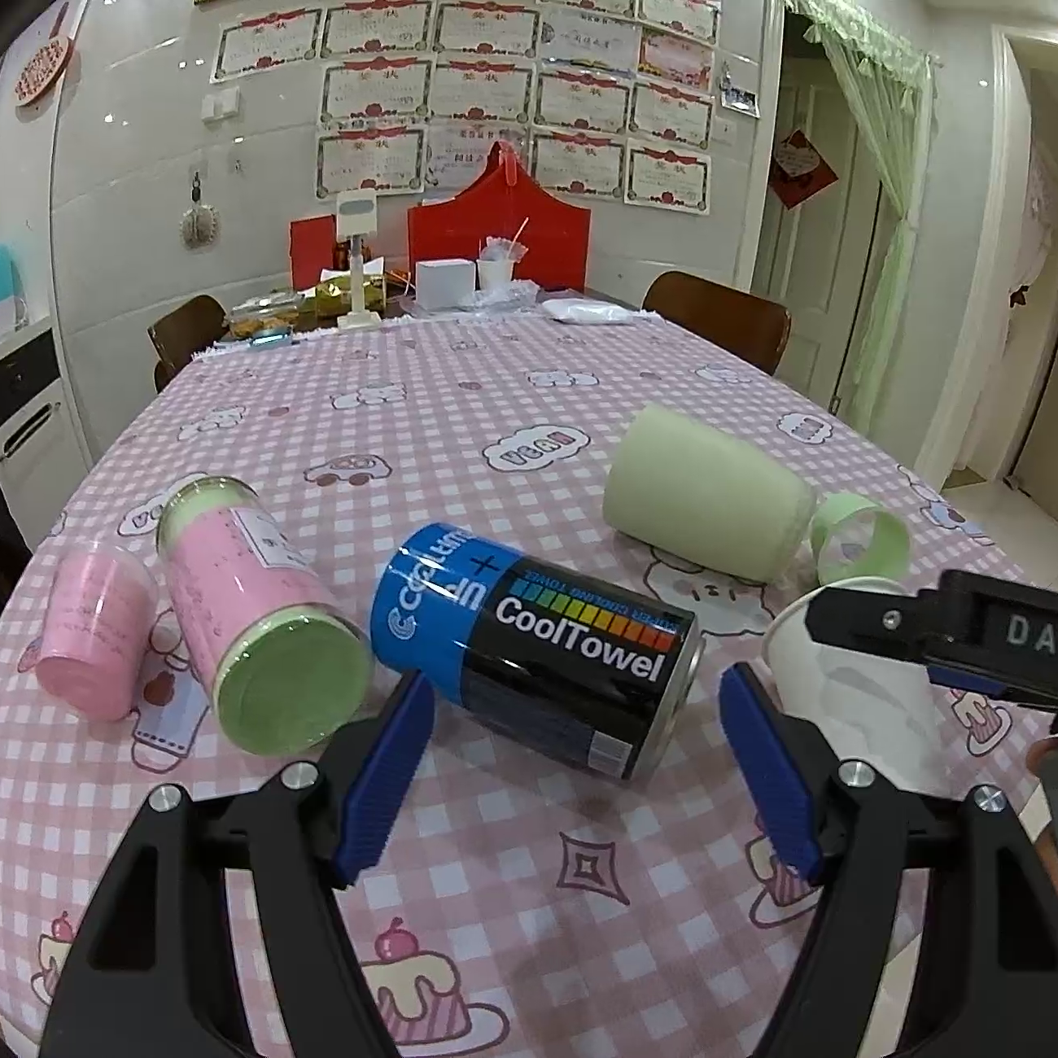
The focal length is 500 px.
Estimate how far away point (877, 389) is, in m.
1.91
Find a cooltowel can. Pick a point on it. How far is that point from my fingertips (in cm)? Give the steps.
Where the fingertips would meet: pixel (573, 675), depth ≈ 13.1 cm
Cooltowel can: pixel (568, 662), depth ≈ 15.1 cm
Forward = object depth − fingertip depth = 15.1 − 13.1 = 2.0 cm
Right of the fingertips ≈ -0.2 cm
Down from the fingertips ≈ 0.1 cm
Total distance = √(forward² + right² + down²) = √(2.0² + (-0.2)² + 0.1²) = 2.0 cm
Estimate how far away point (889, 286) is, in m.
1.60
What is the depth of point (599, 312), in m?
0.75
